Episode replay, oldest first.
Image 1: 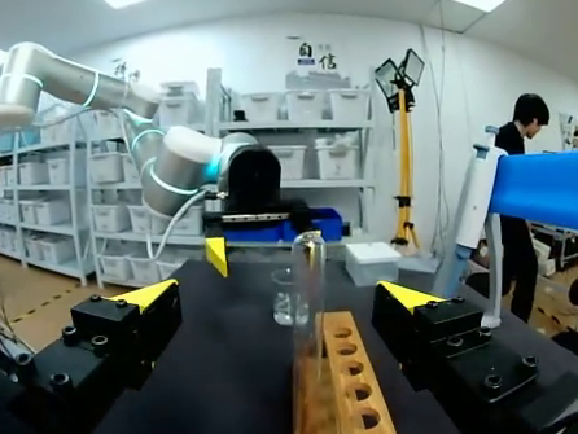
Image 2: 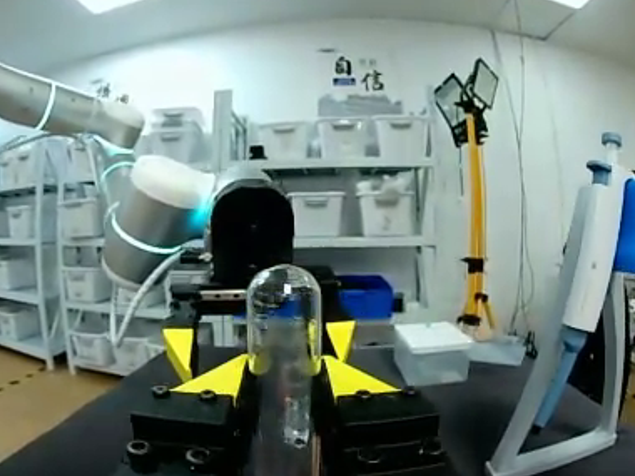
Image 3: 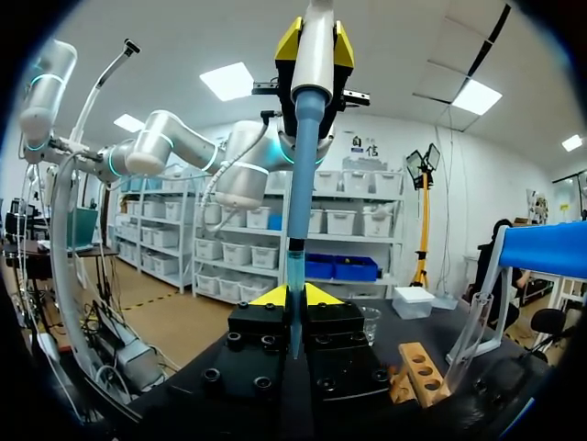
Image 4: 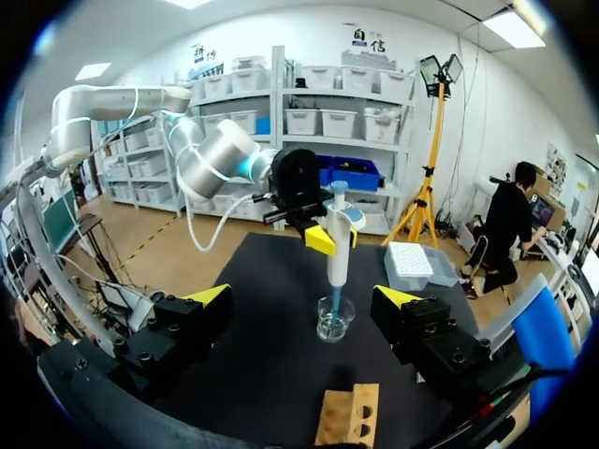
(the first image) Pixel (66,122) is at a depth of 1.82 m.
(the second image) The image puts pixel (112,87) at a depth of 2.40 m.
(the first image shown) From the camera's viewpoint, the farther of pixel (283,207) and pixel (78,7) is pixel (78,7).
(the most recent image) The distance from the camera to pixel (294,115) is 1.51 m.
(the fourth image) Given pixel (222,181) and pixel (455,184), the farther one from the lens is pixel (455,184).
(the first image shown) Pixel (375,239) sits 1.98 m from the camera.
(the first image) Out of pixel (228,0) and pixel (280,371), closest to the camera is pixel (280,371).
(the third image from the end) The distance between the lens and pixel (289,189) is 2.25 m.
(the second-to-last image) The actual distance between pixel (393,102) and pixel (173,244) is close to 3.71 m.
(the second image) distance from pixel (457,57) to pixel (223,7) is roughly 1.80 m
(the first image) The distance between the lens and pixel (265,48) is 2.21 m.
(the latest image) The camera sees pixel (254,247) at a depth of 0.59 m.
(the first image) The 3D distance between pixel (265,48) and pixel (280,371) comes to 2.60 m.
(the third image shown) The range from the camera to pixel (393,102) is 1.96 m.
